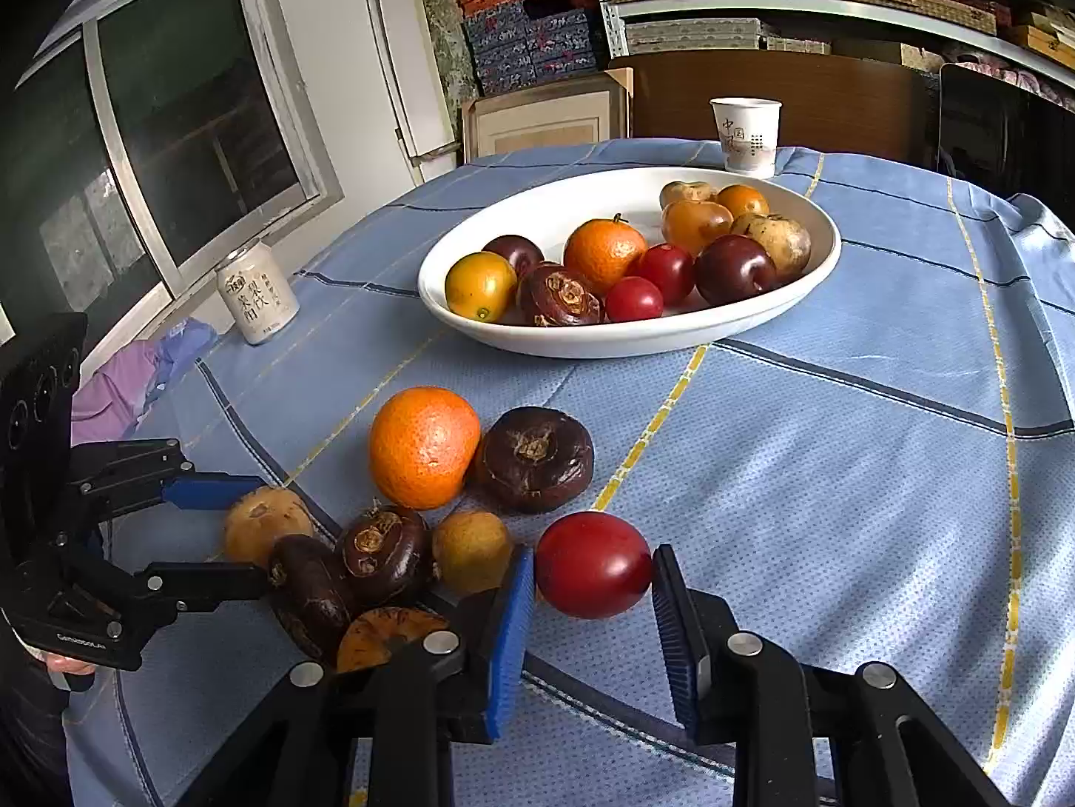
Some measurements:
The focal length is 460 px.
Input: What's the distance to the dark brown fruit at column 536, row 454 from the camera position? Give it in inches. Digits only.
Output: 6.4
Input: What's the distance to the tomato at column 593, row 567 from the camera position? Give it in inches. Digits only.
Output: 4.7
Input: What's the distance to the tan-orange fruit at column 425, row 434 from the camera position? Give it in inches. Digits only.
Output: 6.0
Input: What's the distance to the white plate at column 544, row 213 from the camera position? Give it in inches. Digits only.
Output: 13.2
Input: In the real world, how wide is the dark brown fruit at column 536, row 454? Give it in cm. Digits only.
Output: 4.3
